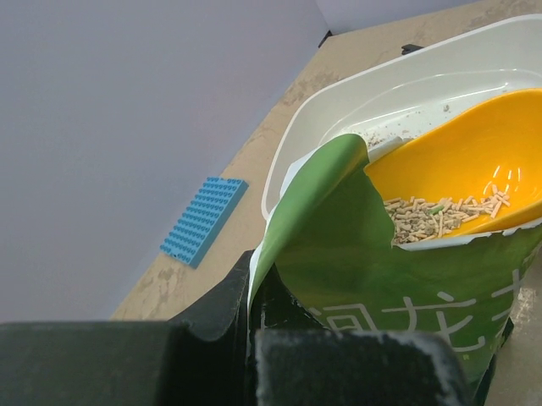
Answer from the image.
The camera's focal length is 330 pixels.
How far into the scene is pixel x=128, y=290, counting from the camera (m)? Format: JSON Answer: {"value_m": 0.689}
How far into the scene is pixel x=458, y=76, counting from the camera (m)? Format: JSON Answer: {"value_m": 0.453}
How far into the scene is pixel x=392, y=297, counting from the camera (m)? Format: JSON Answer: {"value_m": 0.157}
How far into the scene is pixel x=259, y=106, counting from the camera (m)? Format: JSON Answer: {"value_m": 0.806}
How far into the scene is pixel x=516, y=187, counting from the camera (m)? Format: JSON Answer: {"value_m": 0.158}
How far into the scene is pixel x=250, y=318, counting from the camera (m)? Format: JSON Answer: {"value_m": 0.082}
